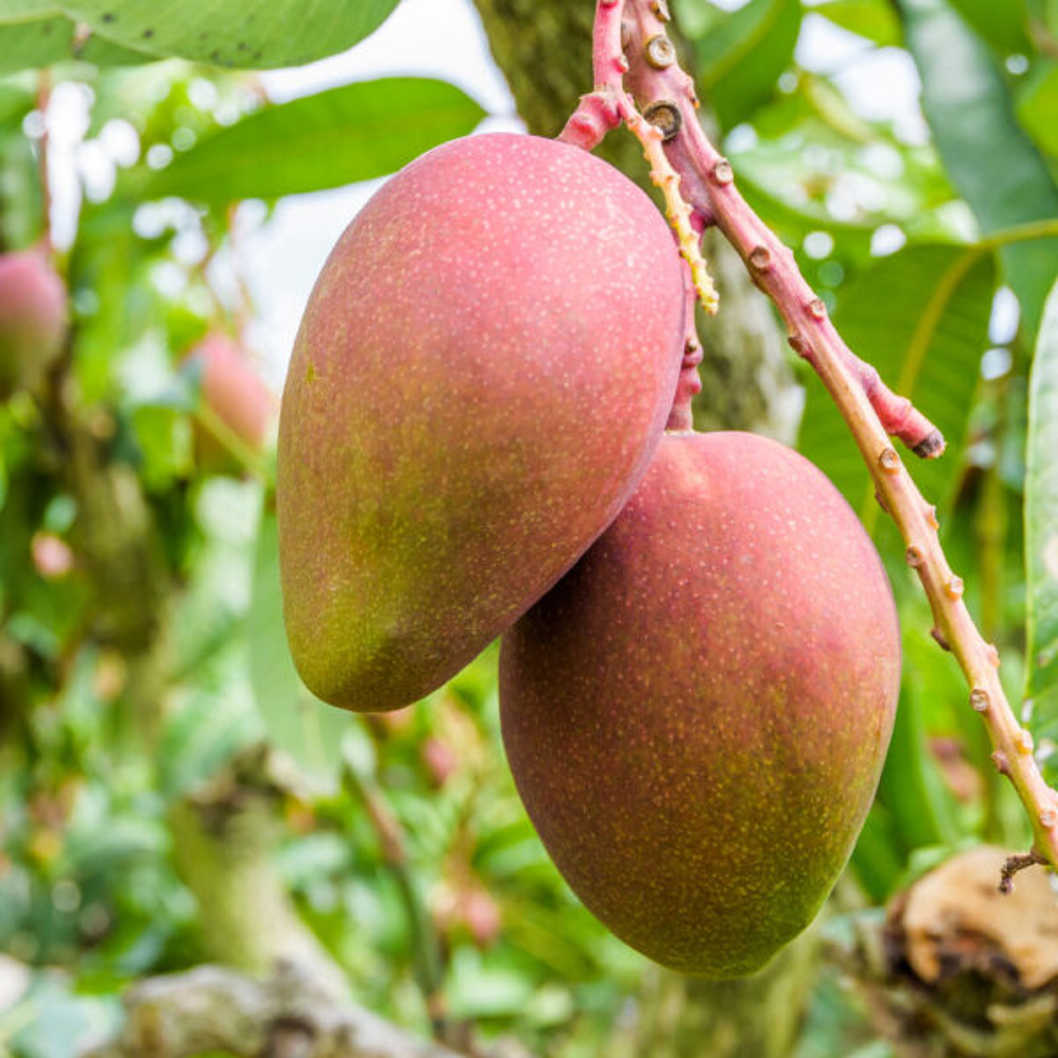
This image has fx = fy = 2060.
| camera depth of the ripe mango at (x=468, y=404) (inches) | 18 |
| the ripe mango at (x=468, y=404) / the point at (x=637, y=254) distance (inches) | 2 |
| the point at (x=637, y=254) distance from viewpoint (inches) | 18 |
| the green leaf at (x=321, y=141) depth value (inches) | 30 |
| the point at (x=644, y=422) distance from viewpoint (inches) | 19 |
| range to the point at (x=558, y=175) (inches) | 19 |
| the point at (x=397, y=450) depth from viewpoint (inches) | 18 |
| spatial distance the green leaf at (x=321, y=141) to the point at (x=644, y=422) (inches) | 13 |
